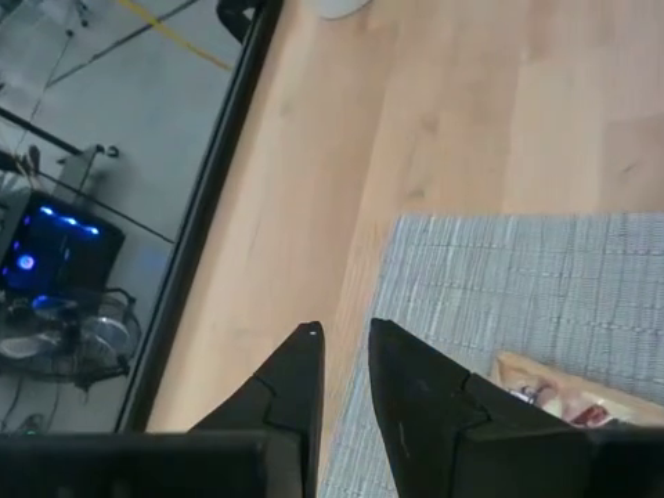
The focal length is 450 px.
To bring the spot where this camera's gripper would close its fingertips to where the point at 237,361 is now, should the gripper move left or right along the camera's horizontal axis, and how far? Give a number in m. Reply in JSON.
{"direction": "left", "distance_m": 0.071}

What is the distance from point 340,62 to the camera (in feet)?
1.247

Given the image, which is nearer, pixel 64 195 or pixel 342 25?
pixel 342 25

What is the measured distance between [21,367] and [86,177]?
4.990 feet

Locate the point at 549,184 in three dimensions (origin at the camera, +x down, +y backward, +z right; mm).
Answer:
(-33, -240, 112)

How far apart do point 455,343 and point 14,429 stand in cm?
275.7

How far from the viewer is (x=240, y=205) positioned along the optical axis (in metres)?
0.386

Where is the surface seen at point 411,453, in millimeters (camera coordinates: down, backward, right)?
(35, -77, 13)

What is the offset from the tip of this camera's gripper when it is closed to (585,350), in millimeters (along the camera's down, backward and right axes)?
(24, -92, 108)

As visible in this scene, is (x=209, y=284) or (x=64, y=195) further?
(x=64, y=195)

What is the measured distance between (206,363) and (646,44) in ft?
1.093

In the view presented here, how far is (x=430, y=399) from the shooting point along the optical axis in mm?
68

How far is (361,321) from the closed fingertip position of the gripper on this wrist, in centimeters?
16.5

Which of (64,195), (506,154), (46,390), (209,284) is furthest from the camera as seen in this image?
(64,195)

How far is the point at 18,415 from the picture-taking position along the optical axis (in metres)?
2.218

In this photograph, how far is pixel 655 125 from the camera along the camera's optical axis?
22.2cm

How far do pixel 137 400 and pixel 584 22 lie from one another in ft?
1.300

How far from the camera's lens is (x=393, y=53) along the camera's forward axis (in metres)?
0.347

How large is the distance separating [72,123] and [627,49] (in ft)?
12.945

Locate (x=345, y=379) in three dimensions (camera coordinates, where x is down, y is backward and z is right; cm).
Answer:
(7.7, -26.3, 0.7)

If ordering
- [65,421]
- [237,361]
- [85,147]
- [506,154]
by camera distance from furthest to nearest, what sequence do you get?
[85,147] → [65,421] → [237,361] → [506,154]

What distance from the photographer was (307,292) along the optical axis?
305 millimetres

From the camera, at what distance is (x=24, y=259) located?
6.244ft

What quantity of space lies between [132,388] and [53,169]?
313.8 centimetres

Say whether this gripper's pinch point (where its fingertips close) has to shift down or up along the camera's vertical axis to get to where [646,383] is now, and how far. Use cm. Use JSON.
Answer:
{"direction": "down", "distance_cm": 3.4}

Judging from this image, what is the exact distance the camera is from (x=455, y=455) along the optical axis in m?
0.060

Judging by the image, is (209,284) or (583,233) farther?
(209,284)
